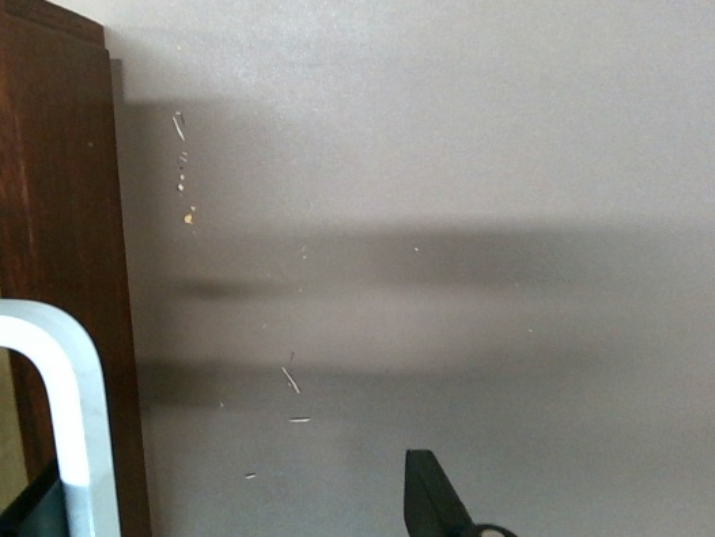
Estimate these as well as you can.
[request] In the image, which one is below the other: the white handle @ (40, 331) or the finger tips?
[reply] The finger tips.
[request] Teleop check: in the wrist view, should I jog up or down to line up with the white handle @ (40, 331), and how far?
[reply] Up by 49 millimetres.
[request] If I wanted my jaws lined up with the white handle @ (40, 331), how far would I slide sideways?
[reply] Left by 48 millimetres.
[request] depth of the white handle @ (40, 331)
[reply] 125 millimetres.
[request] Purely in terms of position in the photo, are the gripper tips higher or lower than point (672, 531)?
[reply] Higher.
